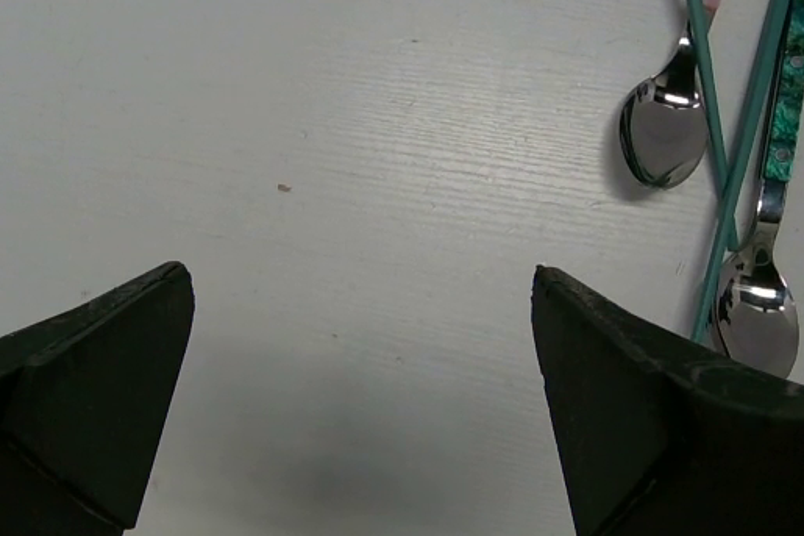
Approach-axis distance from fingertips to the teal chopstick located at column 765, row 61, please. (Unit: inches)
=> approximately 6.3 in
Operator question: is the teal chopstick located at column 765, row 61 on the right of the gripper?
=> yes
